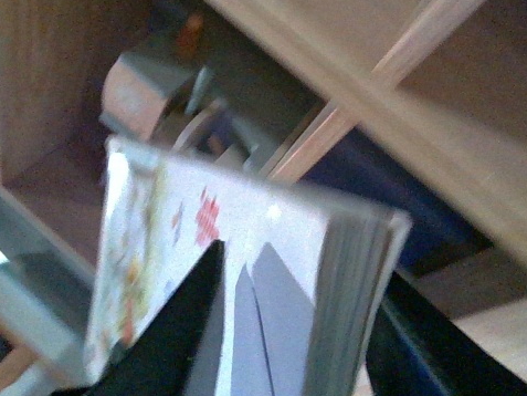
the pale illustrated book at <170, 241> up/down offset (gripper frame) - 0.04 m down
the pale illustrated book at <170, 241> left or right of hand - left
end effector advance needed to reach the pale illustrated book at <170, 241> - 0.05 m
